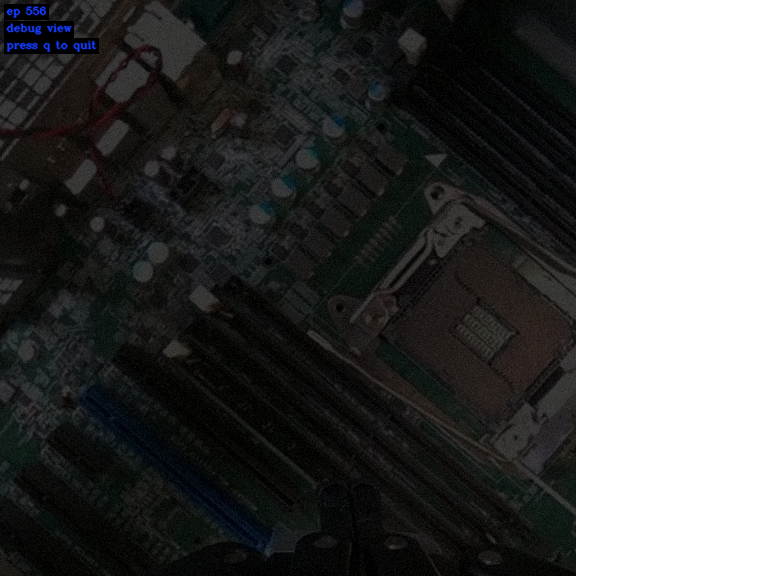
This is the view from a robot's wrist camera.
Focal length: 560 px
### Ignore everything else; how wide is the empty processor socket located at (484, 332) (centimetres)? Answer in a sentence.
The empty processor socket located at (484, 332) has a width of 5.7 cm.

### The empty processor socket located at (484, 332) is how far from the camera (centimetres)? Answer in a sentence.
The depth at the empty processor socket located at (484, 332) is 20.7 cm.

